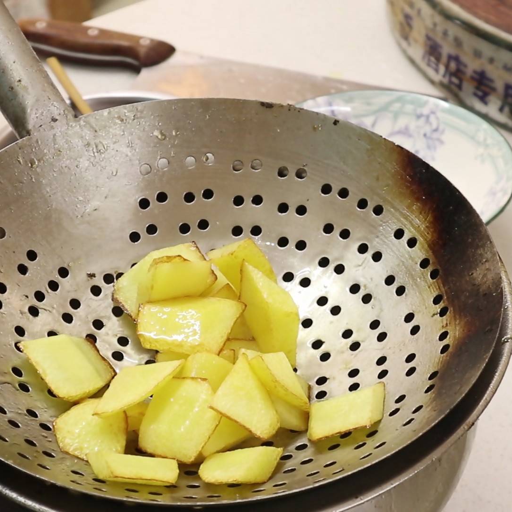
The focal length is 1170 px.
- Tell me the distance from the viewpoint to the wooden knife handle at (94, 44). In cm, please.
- 89.0 centimeters, roughly.
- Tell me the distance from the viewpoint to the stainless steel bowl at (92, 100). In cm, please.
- 80.3 centimeters, roughly.
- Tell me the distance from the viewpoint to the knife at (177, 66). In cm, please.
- 88.4 centimeters, roughly.
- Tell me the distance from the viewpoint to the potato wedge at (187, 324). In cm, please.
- 59.7 centimeters, roughly.
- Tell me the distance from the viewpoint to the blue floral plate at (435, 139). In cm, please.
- 79.3 centimeters, roughly.
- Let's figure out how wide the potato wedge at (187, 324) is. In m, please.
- Just about 0.028 meters.
